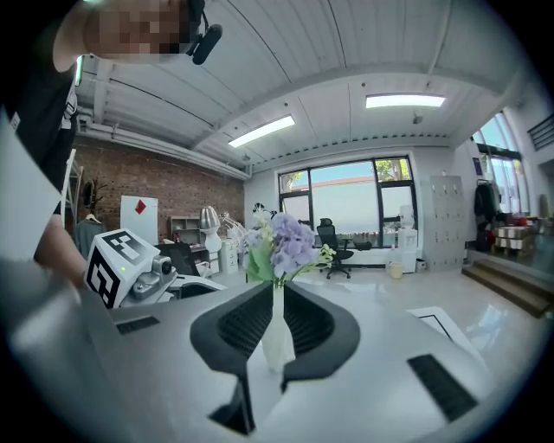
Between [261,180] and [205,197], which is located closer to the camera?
[205,197]

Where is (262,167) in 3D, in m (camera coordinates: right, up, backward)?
(-0.457, 1.503, -3.672)

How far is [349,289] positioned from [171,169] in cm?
387.9

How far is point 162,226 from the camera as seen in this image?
77.22 inches

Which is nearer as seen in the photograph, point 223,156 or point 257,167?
point 223,156

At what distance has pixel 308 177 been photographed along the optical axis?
3.364 metres

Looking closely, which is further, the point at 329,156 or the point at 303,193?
the point at 303,193

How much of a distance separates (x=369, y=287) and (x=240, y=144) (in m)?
3.176

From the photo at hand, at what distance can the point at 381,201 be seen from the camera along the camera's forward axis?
8.314 ft

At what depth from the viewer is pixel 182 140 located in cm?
208.8

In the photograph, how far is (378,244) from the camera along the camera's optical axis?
8.436 feet

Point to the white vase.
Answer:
(277, 334)

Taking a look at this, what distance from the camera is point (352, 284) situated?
1852 mm

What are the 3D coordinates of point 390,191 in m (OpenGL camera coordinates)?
(2.600, 0.620, -2.430)

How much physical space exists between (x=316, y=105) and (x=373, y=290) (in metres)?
2.936

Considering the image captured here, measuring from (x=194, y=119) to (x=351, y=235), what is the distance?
12.953ft

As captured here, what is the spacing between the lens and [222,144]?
2512 mm

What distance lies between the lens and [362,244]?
2656mm
